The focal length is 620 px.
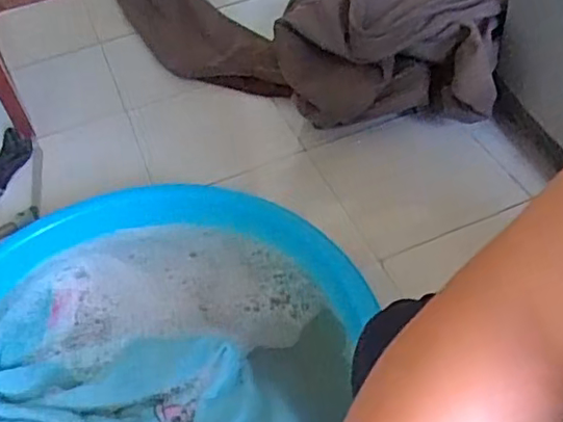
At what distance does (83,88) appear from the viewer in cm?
125.5

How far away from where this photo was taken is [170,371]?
0.763 metres

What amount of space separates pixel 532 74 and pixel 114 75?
0.821 metres

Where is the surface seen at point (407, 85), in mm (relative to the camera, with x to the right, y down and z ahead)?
(228, -227, 1115)

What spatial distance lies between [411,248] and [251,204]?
29.8 centimetres

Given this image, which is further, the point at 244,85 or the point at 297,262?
the point at 244,85

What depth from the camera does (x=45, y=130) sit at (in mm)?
1235

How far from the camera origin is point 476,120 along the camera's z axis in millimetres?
1114

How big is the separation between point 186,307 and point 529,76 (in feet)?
2.372

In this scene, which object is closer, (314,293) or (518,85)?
(314,293)

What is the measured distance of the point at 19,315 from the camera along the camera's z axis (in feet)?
2.728

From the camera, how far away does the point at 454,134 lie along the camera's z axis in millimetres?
1124

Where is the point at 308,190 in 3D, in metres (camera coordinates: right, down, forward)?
(0.052, -0.039, 1.191)

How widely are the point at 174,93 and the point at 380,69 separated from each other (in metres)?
0.482

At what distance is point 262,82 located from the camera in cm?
131.4

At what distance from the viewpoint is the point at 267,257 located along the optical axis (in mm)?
871

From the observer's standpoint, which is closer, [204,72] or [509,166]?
[509,166]

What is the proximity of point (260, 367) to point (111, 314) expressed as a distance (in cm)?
22.3

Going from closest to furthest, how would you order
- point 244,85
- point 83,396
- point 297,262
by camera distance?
point 83,396 → point 297,262 → point 244,85

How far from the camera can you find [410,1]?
1140mm

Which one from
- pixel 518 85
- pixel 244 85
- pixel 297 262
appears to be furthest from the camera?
pixel 244 85

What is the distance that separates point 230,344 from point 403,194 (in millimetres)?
517

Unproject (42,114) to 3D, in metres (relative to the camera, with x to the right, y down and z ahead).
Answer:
(-0.482, -0.194, 1.222)
